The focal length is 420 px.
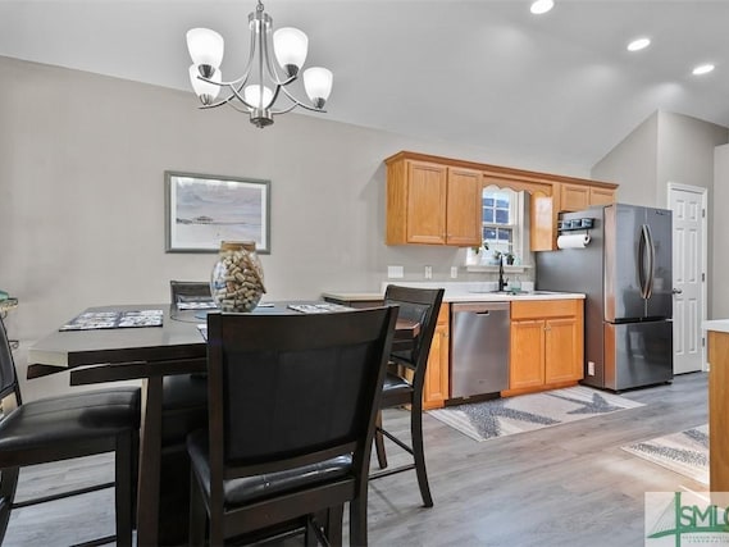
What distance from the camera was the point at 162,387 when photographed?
4.24 ft

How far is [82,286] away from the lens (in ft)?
9.58

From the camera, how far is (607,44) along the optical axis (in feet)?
11.7

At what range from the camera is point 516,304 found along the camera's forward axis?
12.3 ft

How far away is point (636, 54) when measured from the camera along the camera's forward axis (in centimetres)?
377

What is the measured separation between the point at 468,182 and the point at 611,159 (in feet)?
7.39

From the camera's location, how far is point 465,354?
3.50 metres

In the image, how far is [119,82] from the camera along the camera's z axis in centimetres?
299

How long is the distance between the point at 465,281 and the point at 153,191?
118 inches

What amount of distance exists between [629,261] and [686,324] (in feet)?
5.17

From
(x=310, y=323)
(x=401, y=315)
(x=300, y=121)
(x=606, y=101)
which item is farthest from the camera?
(x=606, y=101)

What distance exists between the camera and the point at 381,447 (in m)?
2.32

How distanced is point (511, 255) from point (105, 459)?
400 centimetres

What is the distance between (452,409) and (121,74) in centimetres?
355

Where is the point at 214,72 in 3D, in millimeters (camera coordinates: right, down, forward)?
(-679, -910, 1888)

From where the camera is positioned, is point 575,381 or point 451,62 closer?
point 451,62

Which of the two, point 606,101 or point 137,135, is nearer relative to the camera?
point 137,135

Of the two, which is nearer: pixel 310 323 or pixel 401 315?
pixel 310 323

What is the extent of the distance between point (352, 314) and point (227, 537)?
62cm

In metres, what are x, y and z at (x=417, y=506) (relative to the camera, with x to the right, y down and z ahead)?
(0.25, 1.11, 1.98)

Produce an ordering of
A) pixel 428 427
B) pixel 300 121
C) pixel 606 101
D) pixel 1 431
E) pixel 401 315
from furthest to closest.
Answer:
pixel 606 101 → pixel 300 121 → pixel 428 427 → pixel 401 315 → pixel 1 431

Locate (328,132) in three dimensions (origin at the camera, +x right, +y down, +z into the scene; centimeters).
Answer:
(-32, -126, 372)

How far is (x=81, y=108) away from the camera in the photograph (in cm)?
290
